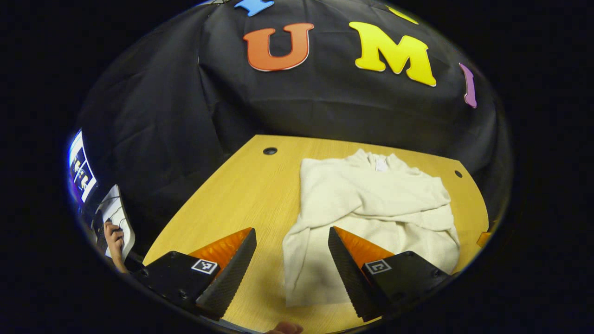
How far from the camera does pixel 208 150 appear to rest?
660 millimetres

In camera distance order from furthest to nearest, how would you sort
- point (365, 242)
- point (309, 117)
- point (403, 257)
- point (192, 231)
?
point (309, 117) > point (192, 231) > point (365, 242) > point (403, 257)

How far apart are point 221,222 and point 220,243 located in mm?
207

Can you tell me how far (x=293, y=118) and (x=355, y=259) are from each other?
0.538 m

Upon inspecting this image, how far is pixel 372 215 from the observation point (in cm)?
24.6

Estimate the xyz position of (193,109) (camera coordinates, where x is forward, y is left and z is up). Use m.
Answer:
(0.509, 0.475, 0.321)

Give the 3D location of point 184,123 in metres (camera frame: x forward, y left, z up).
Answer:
(0.509, 0.511, 0.244)

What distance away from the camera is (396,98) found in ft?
1.171

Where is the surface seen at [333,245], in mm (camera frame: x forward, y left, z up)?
(122, -36, -82)

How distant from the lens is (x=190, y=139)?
1.855ft

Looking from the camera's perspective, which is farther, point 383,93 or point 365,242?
point 383,93

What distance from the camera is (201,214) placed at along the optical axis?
0.286 metres

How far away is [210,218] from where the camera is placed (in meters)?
0.277

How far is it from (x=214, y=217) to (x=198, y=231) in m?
0.056

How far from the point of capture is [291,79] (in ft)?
1.416

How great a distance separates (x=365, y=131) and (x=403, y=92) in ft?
0.750

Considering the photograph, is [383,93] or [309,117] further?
[309,117]

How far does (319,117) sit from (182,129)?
1.993ft

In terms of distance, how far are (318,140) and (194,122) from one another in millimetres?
575

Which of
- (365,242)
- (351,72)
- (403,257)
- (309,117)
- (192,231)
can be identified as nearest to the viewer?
(403,257)

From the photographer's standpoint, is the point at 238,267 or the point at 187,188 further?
the point at 187,188

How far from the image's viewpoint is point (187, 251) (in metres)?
0.198

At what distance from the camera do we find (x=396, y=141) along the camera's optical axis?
0.453 m
